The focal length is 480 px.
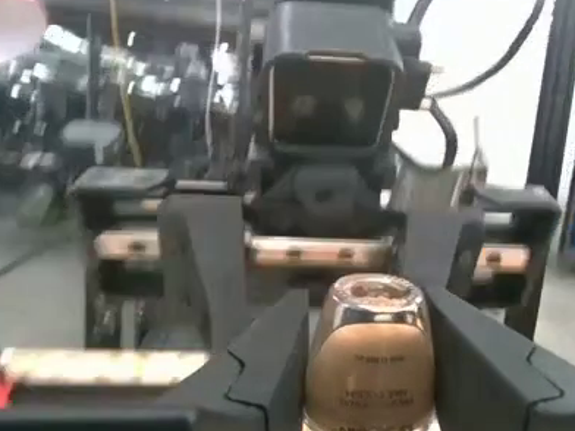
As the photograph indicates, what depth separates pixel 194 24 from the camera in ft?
13.937

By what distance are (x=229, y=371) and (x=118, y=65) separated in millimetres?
4654

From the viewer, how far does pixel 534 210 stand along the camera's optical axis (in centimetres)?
17.6

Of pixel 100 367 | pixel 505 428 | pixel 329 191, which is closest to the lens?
pixel 505 428

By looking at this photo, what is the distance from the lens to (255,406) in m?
0.058

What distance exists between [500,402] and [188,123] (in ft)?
14.450

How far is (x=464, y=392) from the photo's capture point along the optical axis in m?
0.076

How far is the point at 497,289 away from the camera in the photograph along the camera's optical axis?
19.3cm

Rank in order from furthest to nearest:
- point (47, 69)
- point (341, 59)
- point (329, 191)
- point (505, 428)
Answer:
point (47, 69), point (329, 191), point (341, 59), point (505, 428)

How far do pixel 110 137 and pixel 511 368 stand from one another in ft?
15.001

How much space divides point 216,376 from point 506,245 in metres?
0.153

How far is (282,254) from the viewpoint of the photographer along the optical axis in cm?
16.5

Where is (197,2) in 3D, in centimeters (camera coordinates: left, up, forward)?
(77.7, 186.0, 422.4)

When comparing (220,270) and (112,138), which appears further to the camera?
(112,138)

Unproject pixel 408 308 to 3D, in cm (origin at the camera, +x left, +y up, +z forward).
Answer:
(-2.3, -1.7, 8.8)

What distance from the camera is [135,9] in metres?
4.243

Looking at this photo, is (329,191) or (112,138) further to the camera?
(112,138)

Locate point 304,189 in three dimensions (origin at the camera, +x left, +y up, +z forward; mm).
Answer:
(-7, 10, 179)

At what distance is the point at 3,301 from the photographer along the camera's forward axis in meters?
3.143

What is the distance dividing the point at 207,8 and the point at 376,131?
4.482 metres

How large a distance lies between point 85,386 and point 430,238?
0.641 metres

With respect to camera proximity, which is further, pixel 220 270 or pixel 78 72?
pixel 78 72

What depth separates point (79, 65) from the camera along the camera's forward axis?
4.269 m
